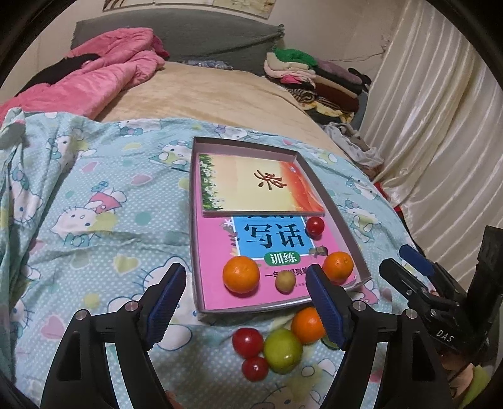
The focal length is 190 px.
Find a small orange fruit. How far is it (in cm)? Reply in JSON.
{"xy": [241, 274], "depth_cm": 18.0}
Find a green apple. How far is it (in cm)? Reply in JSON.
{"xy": [282, 345], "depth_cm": 14.7}
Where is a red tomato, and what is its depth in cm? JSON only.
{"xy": [247, 340], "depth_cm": 15.1}
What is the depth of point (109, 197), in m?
0.21
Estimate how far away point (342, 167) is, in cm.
49.9
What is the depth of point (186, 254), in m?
0.21
